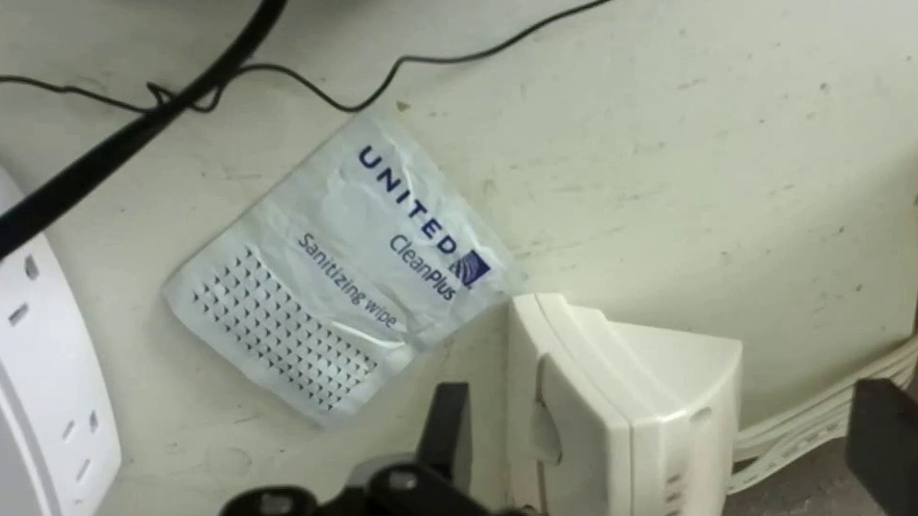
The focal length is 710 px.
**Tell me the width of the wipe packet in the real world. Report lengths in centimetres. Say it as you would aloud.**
eight centimetres

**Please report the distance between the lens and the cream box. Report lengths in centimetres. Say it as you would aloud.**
eighteen centimetres

